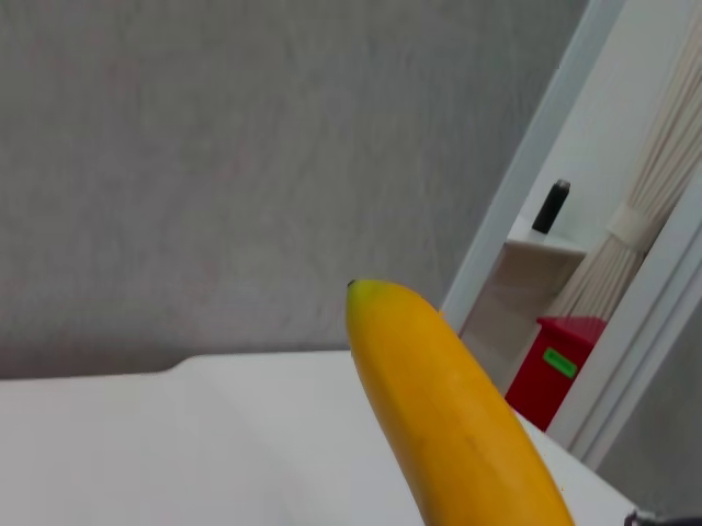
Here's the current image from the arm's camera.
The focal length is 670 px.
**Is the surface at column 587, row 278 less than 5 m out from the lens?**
yes

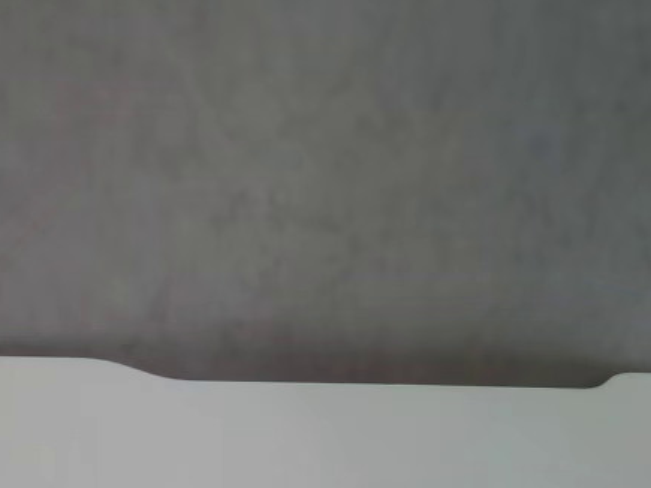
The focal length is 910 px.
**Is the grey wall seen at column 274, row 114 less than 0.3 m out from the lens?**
no

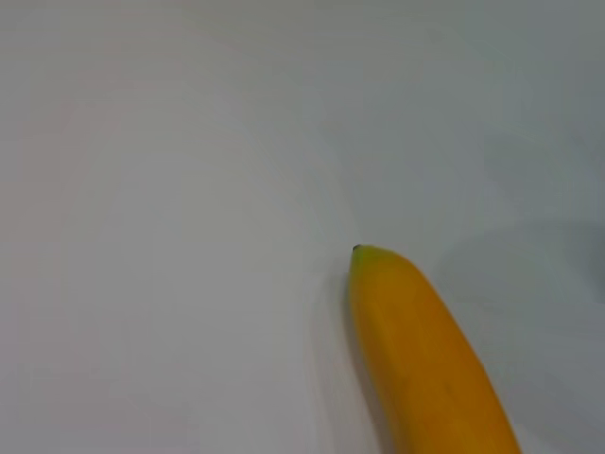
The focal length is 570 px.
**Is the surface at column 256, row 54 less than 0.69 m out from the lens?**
yes

